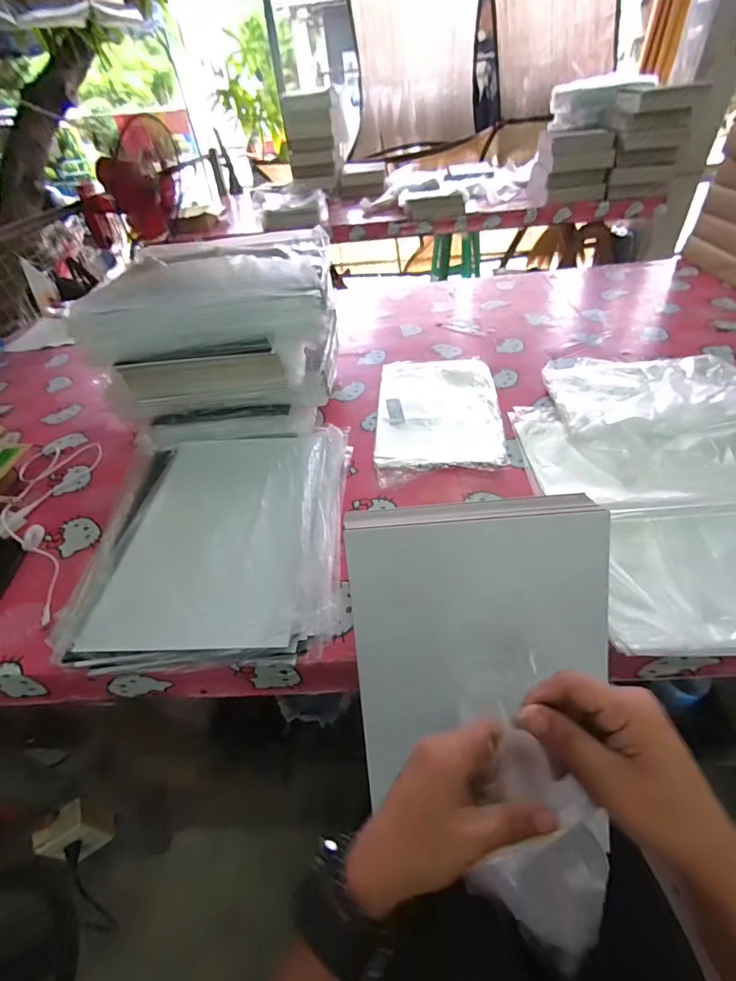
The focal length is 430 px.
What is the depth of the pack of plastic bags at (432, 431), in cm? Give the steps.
Edge pixels: (375, 424), (503, 424)
True size ≈ 24.0 cm
Apparent size = 503 − 375 = 128 px
Distance from the camera = focal length × true size ÷ apparent size = 430 × 24.0 ÷ 128 = 80.6 cm
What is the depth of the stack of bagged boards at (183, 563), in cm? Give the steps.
Edge pixels: (55, 625), (338, 623)
True size ≈ 40.5 cm
Apparent size = √((338 − 55)² + (625 − 623)²) = 283 px
Distance from the camera = focal length × true size ÷ apparent size = 430 × 40.5 ÷ 283 = 61.5 cm
